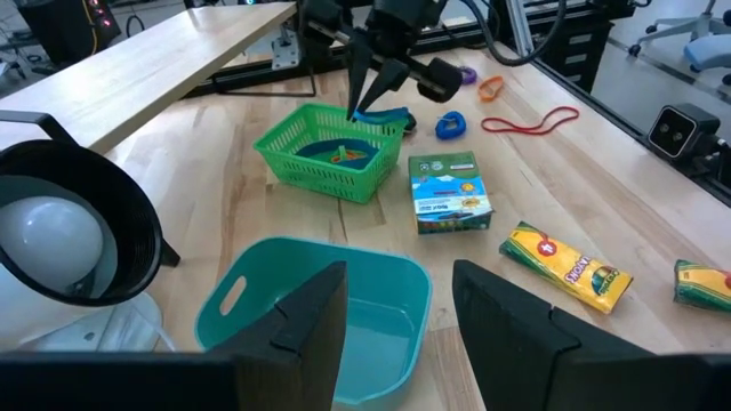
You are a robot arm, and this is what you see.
Estimate the straight-line distance from the gripper tips to the teal bin @ (390, 283). Answer in inches. Just the number. -> 7.2
Estimate the straight-line distance from the gripper tips to the green basket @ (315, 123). Answer in inches. Just the number. -> 16.3
Estimate the straight-line distance from the gripper tips to the wooden board @ (105, 96). Answer in inches. Just the number. -> 15.1
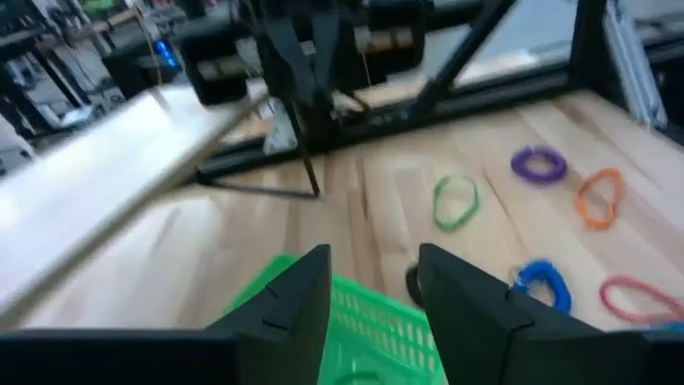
Estimate the straight-line distance from the gripper tips to the green basket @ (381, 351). Answer in inches. Just the number. -> 6.6
